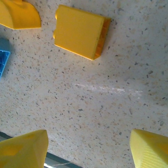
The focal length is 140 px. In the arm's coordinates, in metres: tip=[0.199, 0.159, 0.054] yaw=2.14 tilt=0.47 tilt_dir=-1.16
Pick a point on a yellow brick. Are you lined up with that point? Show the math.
Yellow brick: at (79, 31)
Where the gripper would land: (110, 104)
Gap right in the image: about -0.021 m
Gap up in the image: about 0.066 m
Image right, in the arm's axes = (cos(yaw), sin(yaw)) = (cos(2.14), sin(2.14)) = (-0.539, 0.842)
Image up, in the arm's axes = (-sin(yaw), cos(yaw)) = (-0.842, -0.539)
Move = gap right * image right + gap up * image up = -0.021 * (-0.539, 0.842) + 0.066 * (-0.842, -0.539) = (-0.044, -0.053) m
Goal = tip + move = (0.199, 0.159) + (-0.044, -0.053) = (0.155, 0.106) m
Distance to move = sqrt((-0.044)^2 + (-0.053)^2) = 0.069 m
Lined up (within 0.02 m)? 0.069 >= 0.02, so no
